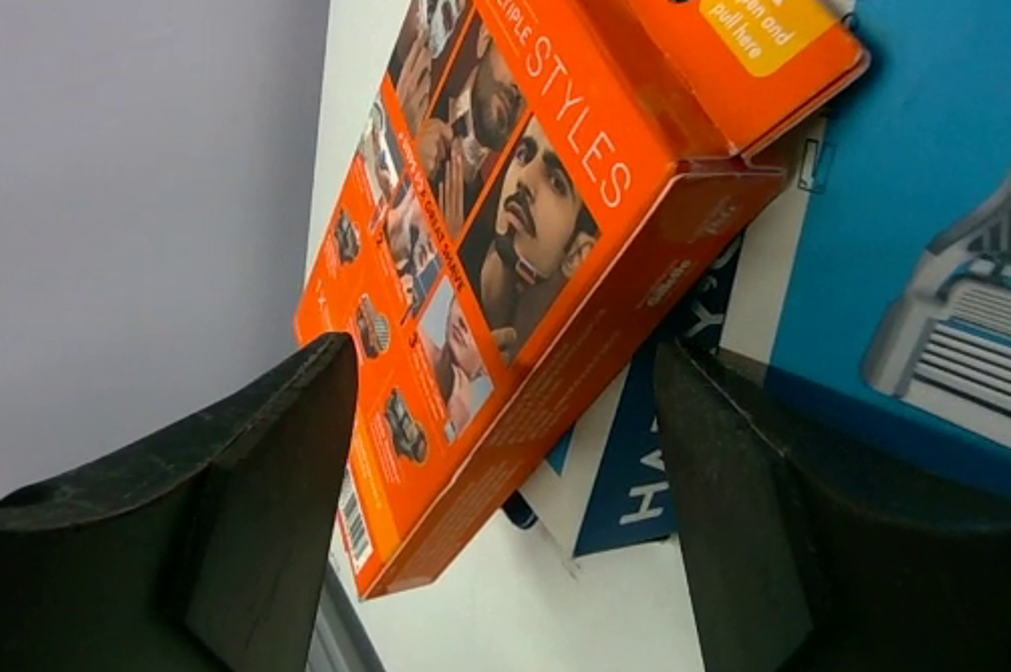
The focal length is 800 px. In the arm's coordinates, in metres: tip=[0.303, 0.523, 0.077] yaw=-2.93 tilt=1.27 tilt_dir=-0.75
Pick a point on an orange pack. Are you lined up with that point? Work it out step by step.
Orange pack: at (576, 121)
Where the gripper would land, going straight down: (515, 339)
Error right in the image: about 0.022 m
Error up in the image: about 0.038 m
Image right, in the arm's axes = (cos(yaw), sin(yaw)) = (cos(-2.93), sin(-2.93)) = (-0.978, -0.210)
Image up, in the arm's axes = (-sin(yaw), cos(yaw)) = (0.210, -0.978)
Move = error right * image right + error up * image up = 0.022 * (-0.978, -0.210) + 0.038 * (0.210, -0.978) = (-0.014, -0.042) m
New position = tip + move = (0.303, 0.523) + (-0.014, -0.042) = (0.289, 0.481) m
Length of the move = sqrt((-0.014)^2 + (-0.042)^2) = 0.044 m
Lined up (within 0.02 m)? 0.044 >= 0.02, so no
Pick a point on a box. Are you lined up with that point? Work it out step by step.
Box: at (943, 294)
Where the gripper would land, going straight down: (515, 339)
Error right in the image: about 0.068 m
Error up in the image: about 0.011 m
Image right, in the arm's axes = (cos(yaw), sin(yaw)) = (cos(-2.93), sin(-2.93)) = (-0.978, -0.210)
Image up, in the arm's axes = (-sin(yaw), cos(yaw)) = (0.210, -0.978)
Move = error right * image right + error up * image up = 0.068 * (-0.978, -0.210) + 0.011 * (0.210, -0.978) = (-0.064, -0.025) m
New position = tip + move = (0.303, 0.523) + (-0.064, -0.025) = (0.239, 0.498) m
Length of the move = sqrt((-0.064)^2 + (-0.025)^2) = 0.069 m
Lined up (within 0.02 m)? 0.069 >= 0.02, so no
